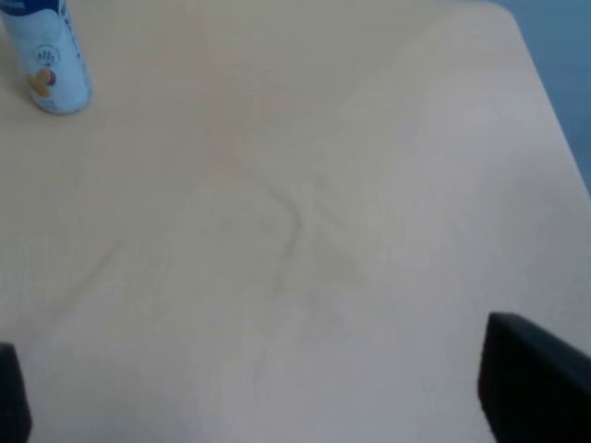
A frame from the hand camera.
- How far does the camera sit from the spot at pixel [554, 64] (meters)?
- 0.77m
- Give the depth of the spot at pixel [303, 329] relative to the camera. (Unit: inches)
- 16in
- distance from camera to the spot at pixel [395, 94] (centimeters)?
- 54cm
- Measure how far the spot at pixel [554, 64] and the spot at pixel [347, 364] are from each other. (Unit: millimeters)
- 585mm
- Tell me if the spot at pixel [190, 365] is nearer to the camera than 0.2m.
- no
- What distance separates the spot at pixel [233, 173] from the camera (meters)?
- 0.47m
